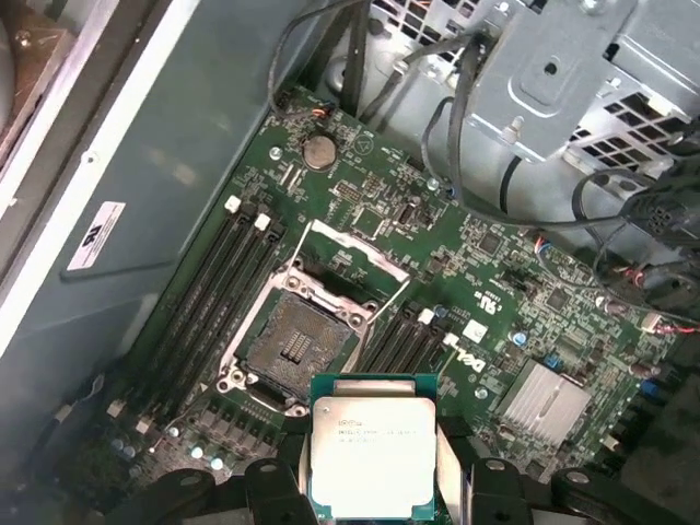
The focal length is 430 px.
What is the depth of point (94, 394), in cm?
26.6
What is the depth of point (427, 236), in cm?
28.1
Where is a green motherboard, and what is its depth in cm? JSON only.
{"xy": [479, 317], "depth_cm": 28.5}
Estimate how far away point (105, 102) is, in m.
0.125
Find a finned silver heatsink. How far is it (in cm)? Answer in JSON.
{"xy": [543, 405], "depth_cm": 27.9}
